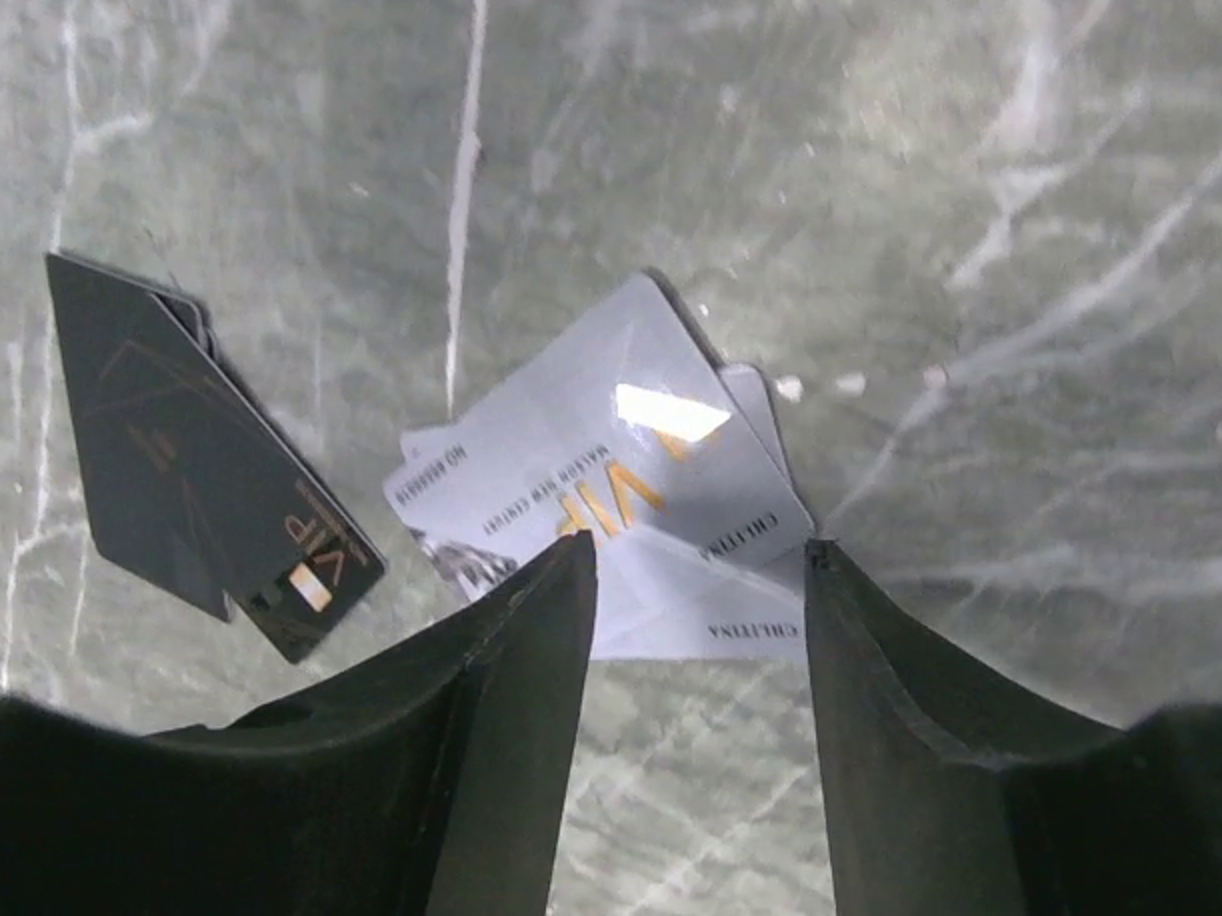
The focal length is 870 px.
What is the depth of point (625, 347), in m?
0.155
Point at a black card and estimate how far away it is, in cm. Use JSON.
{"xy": [223, 523], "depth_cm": 21.9}
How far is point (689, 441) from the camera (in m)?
0.156
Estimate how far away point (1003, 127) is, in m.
0.119
